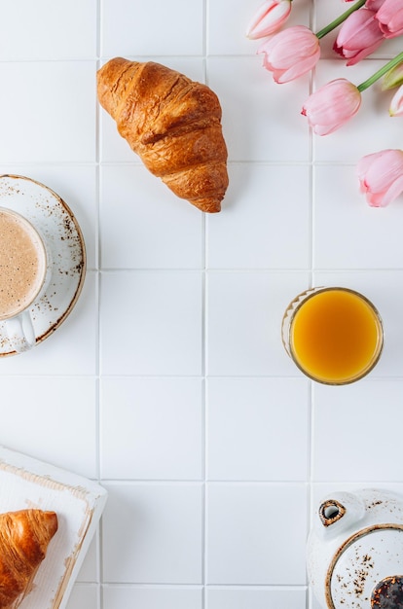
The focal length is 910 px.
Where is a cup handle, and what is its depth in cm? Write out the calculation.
Pixel: (20, 332)
Endpoints: (19, 313), (22, 351)
Apparent span = √((22 − 19)² + (351 − 313)²) = 38 px
Real span ≈ 3.2 cm
Depth = focal length × real span ÷ apparent span = 910 × 3.2 ÷ 38 = 76.6 cm
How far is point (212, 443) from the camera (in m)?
0.826
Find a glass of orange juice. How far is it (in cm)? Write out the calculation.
Pixel: (333, 335)
Endpoints: (288, 306), (377, 361)
Apparent span = √((377 − 288)² + (361 − 306)²) = 105 px
Real span ≈ 8.8 cm
Depth = focal length × real span ÷ apparent span = 910 × 8.8 ÷ 105 = 76.3 cm
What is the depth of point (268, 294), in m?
0.818
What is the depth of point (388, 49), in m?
0.805
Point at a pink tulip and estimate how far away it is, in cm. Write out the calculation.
Pixel: (290, 53)
Endpoints: (266, 68), (316, 36)
Apparent span = √((316 − 266)² + (68 − 36)²) = 59 px
Real span ≈ 5.1 cm
Depth = focal length × real span ÷ apparent span = 910 × 5.1 ÷ 59 = 78.7 cm
